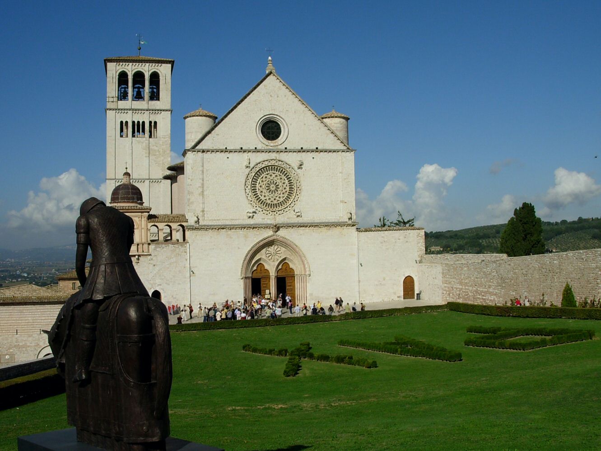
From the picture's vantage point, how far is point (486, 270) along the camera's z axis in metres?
36.9

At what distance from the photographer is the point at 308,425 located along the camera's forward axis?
13844 mm

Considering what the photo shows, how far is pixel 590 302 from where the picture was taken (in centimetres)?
2981

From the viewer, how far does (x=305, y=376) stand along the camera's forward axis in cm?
2094

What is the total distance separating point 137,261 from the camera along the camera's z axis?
38.7m

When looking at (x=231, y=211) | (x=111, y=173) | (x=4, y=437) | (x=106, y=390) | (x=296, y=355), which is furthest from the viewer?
(x=111, y=173)

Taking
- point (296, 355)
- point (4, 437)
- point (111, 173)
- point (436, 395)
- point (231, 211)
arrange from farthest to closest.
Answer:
1. point (111, 173)
2. point (231, 211)
3. point (296, 355)
4. point (436, 395)
5. point (4, 437)

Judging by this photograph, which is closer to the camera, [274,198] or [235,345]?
[235,345]

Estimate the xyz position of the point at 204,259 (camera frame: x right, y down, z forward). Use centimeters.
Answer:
(-566, 201, 3981)

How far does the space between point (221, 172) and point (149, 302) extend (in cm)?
3227

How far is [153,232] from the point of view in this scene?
4456 centimetres

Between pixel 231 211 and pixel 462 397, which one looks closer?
pixel 462 397

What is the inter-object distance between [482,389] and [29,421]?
10456 mm

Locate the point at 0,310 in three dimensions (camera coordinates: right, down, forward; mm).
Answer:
(-13994, 3967, 31547)

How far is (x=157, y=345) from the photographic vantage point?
8609mm

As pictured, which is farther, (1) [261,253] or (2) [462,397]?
(1) [261,253]

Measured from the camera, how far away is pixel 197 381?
20.8 meters

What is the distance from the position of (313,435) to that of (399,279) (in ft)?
101

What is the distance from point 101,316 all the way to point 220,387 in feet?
36.9

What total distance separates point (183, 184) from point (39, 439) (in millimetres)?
39215

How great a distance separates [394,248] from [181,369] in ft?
73.5

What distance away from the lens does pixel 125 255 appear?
9.52 metres

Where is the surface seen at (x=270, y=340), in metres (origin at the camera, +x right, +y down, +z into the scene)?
(-1.27, 4.92, 28.95)
